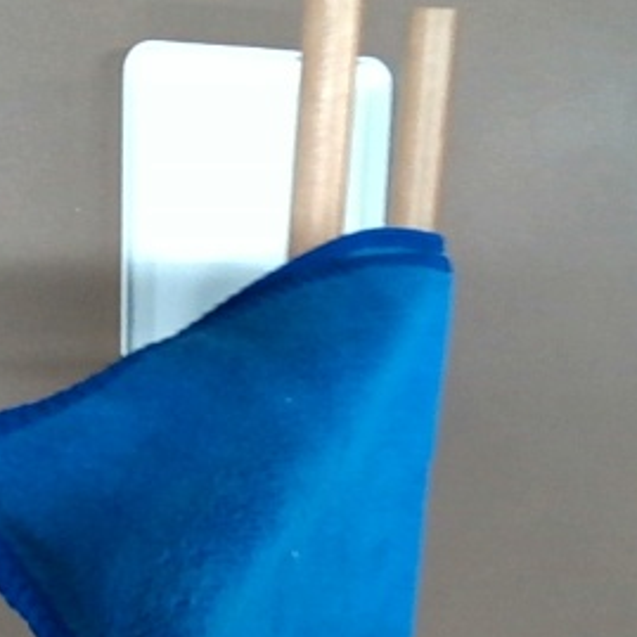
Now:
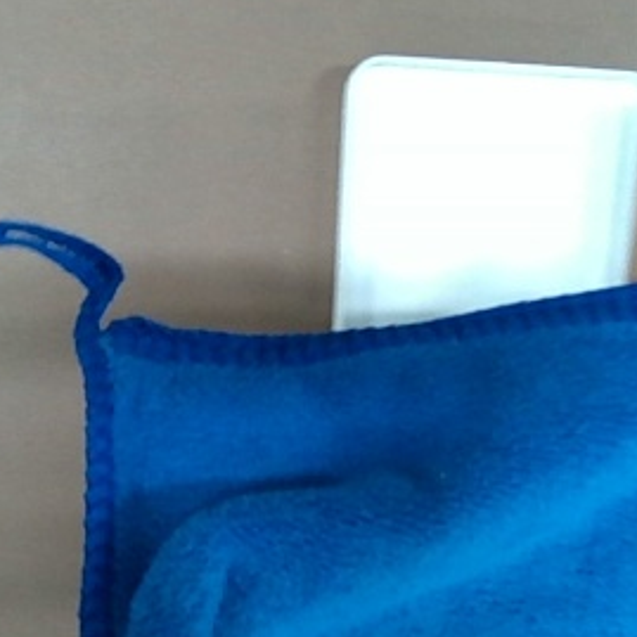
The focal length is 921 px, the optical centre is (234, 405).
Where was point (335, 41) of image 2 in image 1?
[111, 24]
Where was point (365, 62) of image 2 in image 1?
[137, 46]
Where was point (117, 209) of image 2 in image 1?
out of view
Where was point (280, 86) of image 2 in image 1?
[66, 65]
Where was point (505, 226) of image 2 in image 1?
[266, 187]
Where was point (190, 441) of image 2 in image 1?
moved
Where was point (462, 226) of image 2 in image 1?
[230, 187]
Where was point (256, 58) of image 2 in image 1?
[45, 40]
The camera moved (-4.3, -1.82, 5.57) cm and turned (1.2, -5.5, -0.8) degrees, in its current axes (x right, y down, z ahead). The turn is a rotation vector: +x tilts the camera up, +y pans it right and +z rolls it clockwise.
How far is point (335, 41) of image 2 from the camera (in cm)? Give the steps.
Same point in image 1: (111, 24)
Lens distortion: small
Without the rotation = (111, 24) rotated by (-1.2, 5.5, 0.8) degrees = (206, 48)
Disparity in x = 206 − 335 = -129 px
Pixels from centre = 206 − 234 = -28 px
Depth = (focal length × move right − pixels from centre × move ahead) / disparity = (921 × (-4.3) − (-28) × 5.57) / (-129) = (-3960.3 − (-155.96)) / (-129) = -3804.34 / (-129) = 29.5 cm
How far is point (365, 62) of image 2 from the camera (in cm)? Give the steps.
Same point in image 1: (137, 46)
Lens distortion: small
Without the rotation = (137, 46) rotated by (-1.2, 5.5, 0.8) degrees = (231, 69)
Disparity in x = 231 − 365 = -134 px
Pixels from centre = 231 − 234 = -3 px
Depth = (focal length × move right − pixels from centre × move ahead) / disparity = (921 × (-4.3) − (-3) × 5.57) / (-134) = (-3960.3 − (-16.71)) / (-134) = -3943.59 / (-134) = 29.4 cm
